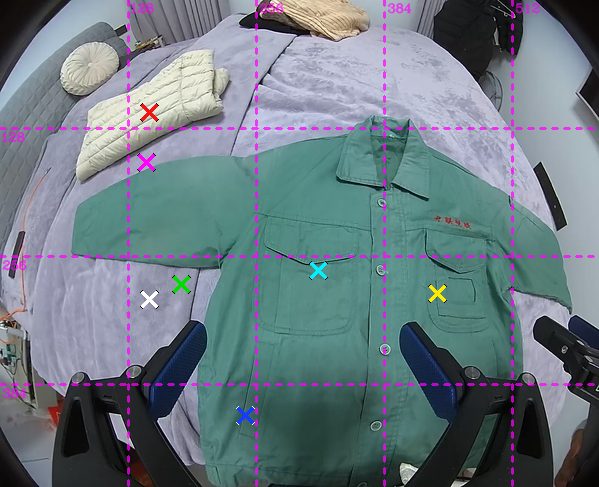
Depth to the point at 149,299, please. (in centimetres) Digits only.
29.2

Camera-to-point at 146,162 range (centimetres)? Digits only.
37.3

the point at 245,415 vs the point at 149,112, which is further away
point at 149,112

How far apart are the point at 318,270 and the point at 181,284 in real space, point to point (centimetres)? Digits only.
20.2

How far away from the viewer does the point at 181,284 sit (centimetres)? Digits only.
30.9

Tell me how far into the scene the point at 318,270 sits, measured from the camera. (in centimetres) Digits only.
31.6

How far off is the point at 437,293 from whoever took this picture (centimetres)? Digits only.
30.0

